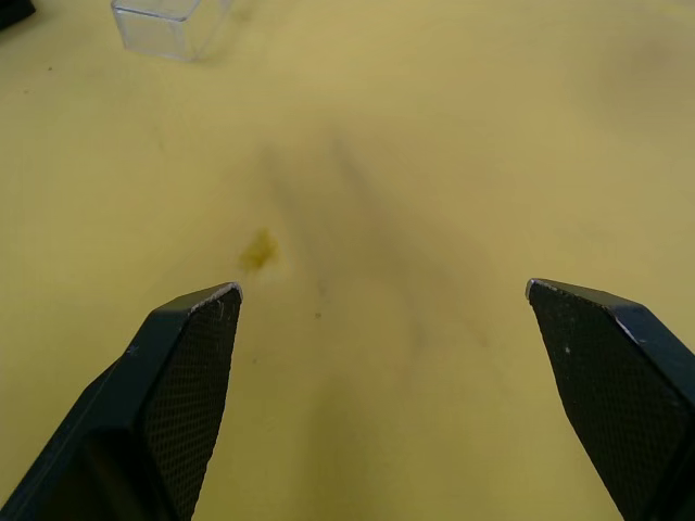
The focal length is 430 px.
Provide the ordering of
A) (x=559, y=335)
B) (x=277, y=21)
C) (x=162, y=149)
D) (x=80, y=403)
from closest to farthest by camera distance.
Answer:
(x=80, y=403) → (x=559, y=335) → (x=162, y=149) → (x=277, y=21)

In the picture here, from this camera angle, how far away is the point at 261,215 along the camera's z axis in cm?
16.3

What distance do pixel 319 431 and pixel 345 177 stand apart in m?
0.099

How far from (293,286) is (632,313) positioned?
10.2cm

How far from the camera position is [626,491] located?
0.224 ft

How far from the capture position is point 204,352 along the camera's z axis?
7.9 cm

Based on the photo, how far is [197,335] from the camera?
0.247 feet

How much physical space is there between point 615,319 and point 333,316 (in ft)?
0.292

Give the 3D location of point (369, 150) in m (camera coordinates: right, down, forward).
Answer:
(0.009, -0.046, 0.185)

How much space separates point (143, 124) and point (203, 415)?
14.5cm

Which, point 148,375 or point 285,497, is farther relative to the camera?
point 285,497

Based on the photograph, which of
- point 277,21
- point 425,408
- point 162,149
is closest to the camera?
point 425,408

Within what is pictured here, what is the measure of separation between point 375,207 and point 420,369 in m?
0.066

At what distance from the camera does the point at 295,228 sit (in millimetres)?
161

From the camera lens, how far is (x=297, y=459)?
114mm

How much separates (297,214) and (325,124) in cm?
5.1

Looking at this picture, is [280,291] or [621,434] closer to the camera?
[621,434]

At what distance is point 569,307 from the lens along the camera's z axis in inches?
3.36

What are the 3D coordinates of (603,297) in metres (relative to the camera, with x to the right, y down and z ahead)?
(0.047, 0.007, 0.078)

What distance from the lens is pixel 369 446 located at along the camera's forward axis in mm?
121

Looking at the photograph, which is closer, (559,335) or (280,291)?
(559,335)

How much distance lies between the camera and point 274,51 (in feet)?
0.695

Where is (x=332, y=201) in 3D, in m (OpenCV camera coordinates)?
(-0.006, -0.022, 0.169)
